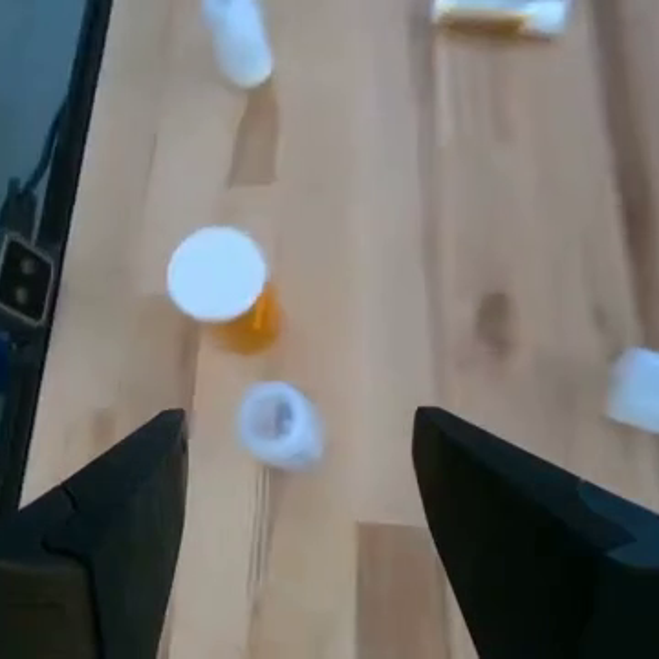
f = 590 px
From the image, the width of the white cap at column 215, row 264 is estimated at 46 millimetres.
